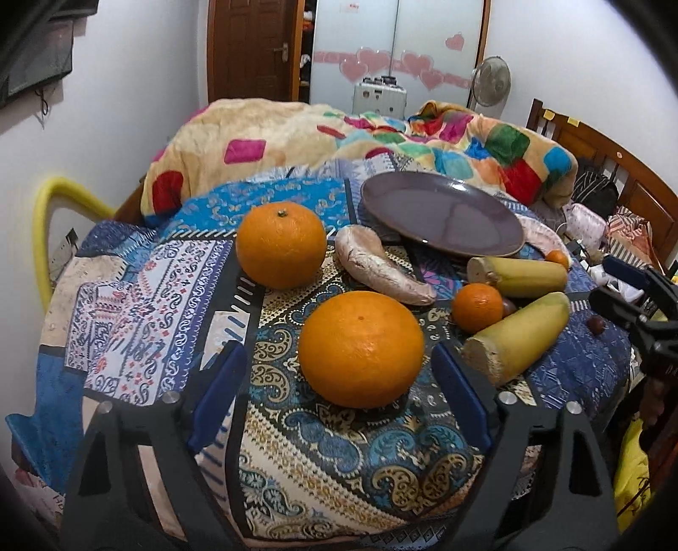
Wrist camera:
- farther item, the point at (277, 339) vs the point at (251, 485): The point at (277, 339).
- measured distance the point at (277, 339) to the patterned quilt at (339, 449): 78 millimetres.
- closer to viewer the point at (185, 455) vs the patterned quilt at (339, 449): The point at (185, 455).
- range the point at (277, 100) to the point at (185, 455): 2751 millimetres.
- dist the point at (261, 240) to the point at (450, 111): 1090 millimetres.
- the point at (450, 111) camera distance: 866 millimetres.
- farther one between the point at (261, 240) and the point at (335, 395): The point at (261, 240).
